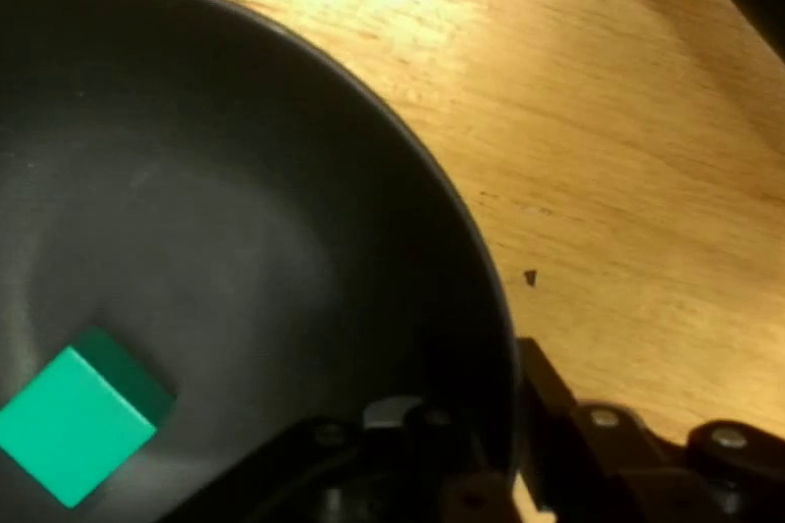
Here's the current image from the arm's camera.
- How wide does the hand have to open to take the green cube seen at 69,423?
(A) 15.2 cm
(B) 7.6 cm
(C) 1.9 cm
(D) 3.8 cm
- (D)
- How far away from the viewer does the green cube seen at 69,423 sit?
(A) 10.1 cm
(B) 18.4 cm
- (B)
